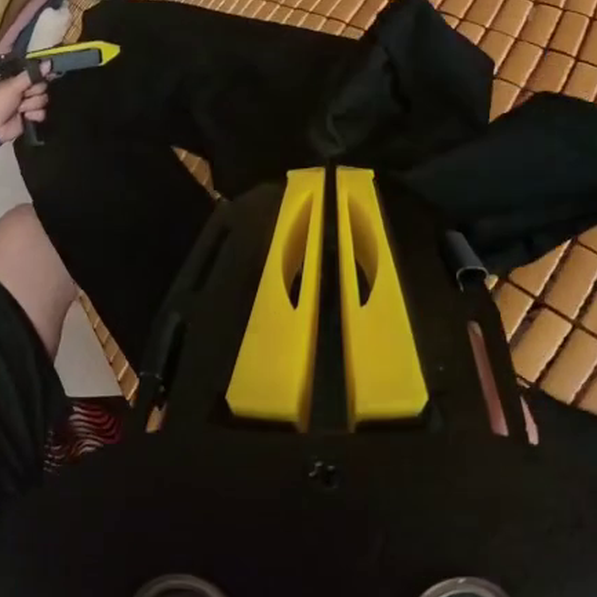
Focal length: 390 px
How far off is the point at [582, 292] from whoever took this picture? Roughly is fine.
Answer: 16 cm
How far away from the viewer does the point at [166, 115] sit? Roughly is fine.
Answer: 33 cm
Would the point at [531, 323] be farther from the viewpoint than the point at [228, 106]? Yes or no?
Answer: no
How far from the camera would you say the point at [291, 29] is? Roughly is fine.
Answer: 27 cm
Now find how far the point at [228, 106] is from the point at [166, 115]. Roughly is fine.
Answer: 9 cm
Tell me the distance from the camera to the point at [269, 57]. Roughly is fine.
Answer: 27 cm
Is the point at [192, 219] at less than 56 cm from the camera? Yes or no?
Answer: yes
